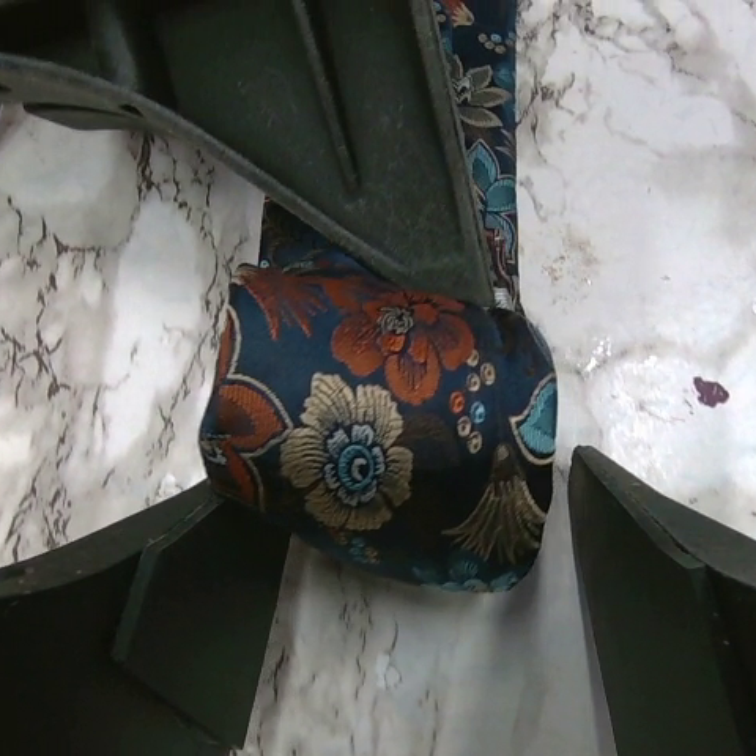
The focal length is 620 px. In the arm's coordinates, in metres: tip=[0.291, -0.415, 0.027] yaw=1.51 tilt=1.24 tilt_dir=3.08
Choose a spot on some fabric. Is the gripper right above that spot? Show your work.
Fabric: at (380, 416)
Spot straight below the gripper: (423, 463)
Offset right in the picture ≈ -0.004 m
Offset up in the picture ≈ -0.005 m (measured parallel to the ground, though from here the point appears above the landing spot)
Picture right, in the arm's axes = (cos(yaw), sin(yaw)) = (cos(1.51), sin(1.51)) = (0.061, 0.998)
Picture up, in the arm's axes = (-sin(yaw), cos(yaw)) = (-0.998, 0.061)
Move = offset right × picture right + offset up × picture up = -0.004 × (0.061, 0.998) + (-0.005) × (-0.998, 0.061) = (0.005, -0.004) m
Target = tip + move = (0.291, -0.415) + (0.005, -0.004) = (0.296, -0.419) m
Length of the move = √(0.005² + (-0.004)²) = 0.006 m
Lined up (within 0.02 m)? 0.006 < 0.02, so yes
